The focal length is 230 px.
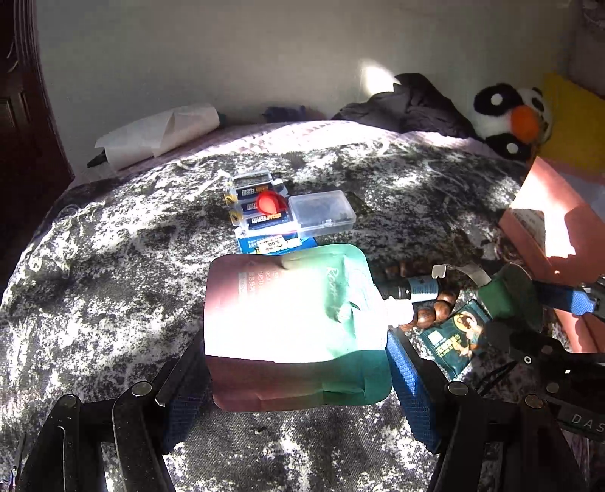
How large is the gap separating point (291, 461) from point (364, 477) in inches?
2.14

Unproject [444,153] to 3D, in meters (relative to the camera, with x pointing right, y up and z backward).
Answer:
(0.297, 0.208, -0.484)

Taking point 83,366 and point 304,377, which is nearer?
point 304,377

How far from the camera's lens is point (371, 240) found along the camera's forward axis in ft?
1.001

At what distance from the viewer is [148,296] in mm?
241

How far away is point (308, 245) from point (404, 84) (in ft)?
1.830

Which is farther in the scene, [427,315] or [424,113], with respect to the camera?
[424,113]

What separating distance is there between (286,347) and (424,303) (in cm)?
19.9

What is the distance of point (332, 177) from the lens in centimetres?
38.8

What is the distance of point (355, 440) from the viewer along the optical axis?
164 millimetres

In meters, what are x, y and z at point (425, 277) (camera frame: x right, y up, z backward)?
(0.121, -0.023, -0.248)

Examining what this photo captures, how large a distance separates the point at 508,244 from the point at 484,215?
6.2cm

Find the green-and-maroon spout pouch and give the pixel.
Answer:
(294, 325)

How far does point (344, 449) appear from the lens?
160 mm

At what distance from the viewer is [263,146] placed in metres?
0.458

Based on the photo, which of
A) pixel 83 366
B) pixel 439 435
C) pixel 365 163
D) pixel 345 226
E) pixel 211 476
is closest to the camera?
pixel 439 435

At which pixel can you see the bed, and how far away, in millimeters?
(114, 265), 265 millimeters

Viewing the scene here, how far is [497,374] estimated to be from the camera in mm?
191

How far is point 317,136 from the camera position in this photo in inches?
19.26
